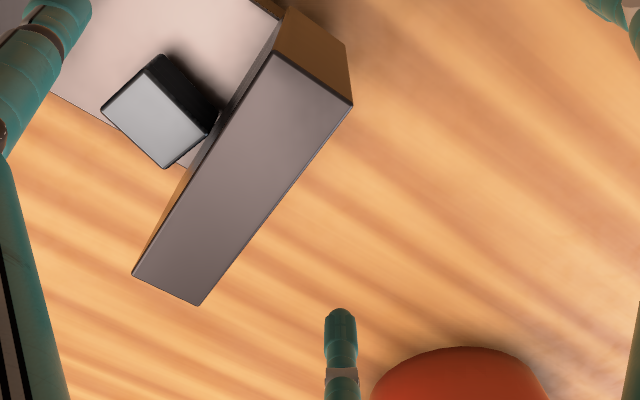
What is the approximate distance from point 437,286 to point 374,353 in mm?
101

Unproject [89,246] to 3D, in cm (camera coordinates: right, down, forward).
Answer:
(-19.3, 3.9, 39.6)

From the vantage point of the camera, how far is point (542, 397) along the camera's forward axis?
42.8 cm

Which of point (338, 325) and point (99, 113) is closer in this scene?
point (338, 325)

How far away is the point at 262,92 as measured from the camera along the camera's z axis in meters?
0.190

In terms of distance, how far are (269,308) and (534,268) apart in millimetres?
235

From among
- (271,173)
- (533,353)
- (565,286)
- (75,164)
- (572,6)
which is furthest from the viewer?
(533,353)

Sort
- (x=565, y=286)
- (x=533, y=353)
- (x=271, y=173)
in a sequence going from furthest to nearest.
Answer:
1. (x=533, y=353)
2. (x=565, y=286)
3. (x=271, y=173)

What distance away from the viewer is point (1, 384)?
0.051 meters

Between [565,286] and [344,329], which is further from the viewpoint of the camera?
[565,286]

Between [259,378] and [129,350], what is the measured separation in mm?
131

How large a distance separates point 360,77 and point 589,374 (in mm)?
388

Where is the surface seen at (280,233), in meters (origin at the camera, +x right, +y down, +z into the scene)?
(-0.032, 0.027, 0.387)

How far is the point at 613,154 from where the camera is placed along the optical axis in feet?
1.135

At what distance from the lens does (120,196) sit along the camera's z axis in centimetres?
37.0

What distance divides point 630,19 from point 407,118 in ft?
0.720

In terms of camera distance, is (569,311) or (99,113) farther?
(569,311)

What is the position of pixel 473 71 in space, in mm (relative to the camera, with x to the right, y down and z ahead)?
(102, -86, 315)

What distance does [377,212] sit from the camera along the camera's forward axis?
14.76 inches

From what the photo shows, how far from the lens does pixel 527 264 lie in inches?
15.79

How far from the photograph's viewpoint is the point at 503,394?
406 millimetres

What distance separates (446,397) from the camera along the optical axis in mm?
409

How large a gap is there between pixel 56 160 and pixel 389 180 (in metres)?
0.251
